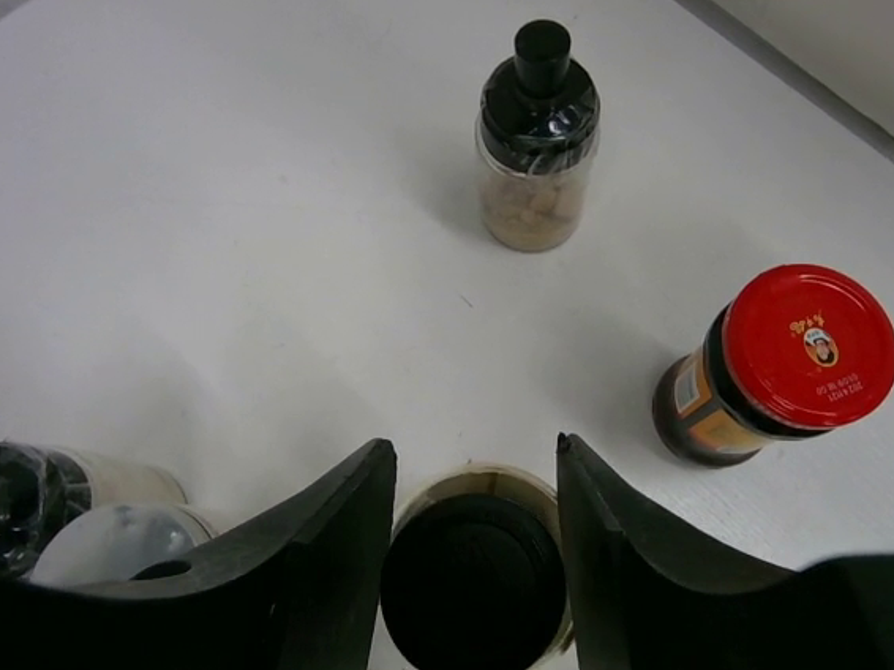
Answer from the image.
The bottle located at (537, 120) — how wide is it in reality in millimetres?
61mm.
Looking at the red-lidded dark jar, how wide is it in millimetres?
63mm.
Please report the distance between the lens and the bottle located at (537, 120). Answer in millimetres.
289mm.
